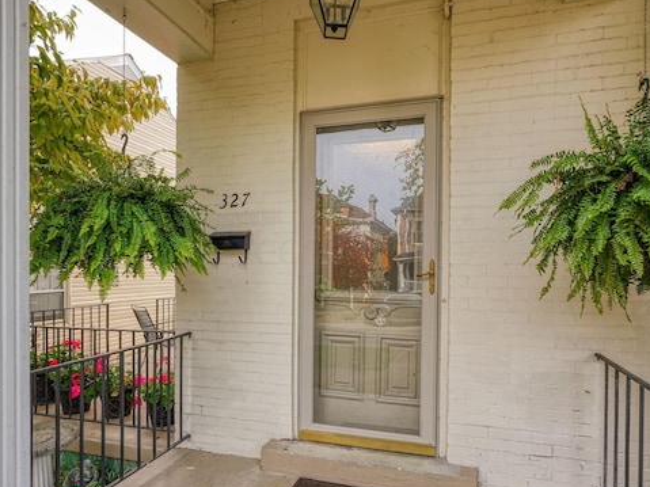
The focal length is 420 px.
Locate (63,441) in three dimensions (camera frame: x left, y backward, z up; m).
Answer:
(1.93, -3.19, -1.47)

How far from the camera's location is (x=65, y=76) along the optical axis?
277cm

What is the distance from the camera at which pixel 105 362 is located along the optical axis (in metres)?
2.38

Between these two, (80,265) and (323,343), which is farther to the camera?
(323,343)

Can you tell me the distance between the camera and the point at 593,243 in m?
1.51

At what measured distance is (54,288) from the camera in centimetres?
614

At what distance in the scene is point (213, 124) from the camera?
3.10 meters

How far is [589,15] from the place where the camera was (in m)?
2.31

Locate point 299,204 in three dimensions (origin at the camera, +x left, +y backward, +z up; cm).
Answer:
(17, -292, 27)

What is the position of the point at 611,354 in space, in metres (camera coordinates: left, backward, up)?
(-1.56, -2.24, -0.61)

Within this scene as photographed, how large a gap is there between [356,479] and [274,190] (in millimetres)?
1884

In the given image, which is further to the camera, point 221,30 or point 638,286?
point 221,30

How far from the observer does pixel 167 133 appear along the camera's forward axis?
8592mm

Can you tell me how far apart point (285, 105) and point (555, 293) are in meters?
2.07

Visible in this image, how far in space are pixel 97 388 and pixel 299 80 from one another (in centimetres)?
302

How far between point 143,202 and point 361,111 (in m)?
1.48

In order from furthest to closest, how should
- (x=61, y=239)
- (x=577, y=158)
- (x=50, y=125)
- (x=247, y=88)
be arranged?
(x=247, y=88), (x=50, y=125), (x=61, y=239), (x=577, y=158)

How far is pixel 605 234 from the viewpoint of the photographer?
1.45 m

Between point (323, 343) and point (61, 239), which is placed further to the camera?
point (323, 343)

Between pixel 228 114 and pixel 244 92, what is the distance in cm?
19

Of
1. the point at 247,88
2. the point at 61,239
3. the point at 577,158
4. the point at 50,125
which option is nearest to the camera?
the point at 577,158

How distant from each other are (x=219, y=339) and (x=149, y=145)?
6.26 meters

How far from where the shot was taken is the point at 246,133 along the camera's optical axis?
118 inches
